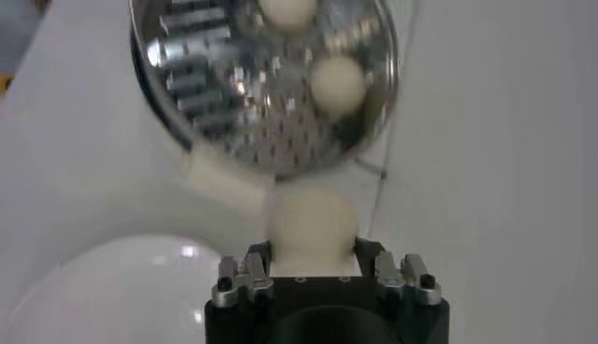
How far into the scene is the spot at pixel column 304, row 296, counting from the camera?
(A) 96 mm
(B) 151 mm
Answer: (B)
Depth check: which is nearer the camera, the spot at pixel column 78, row 150 or the spot at pixel column 402, row 87?
(A) the spot at pixel column 78, row 150
(B) the spot at pixel column 402, row 87
Answer: (A)
Of the spot at pixel column 276, row 62 and the spot at pixel column 445, row 16, which one is farther from the camera?
(A) the spot at pixel column 276, row 62
(B) the spot at pixel column 445, row 16
Answer: (B)
How far does the camera sit from the spot at pixel column 533, row 168?
(A) 596 mm
(B) 276 mm
(C) 406 mm
Answer: (C)
Distance of the spot at pixel column 120, row 93 from camera < 1000 mm?
(A) No
(B) Yes
Answer: (B)
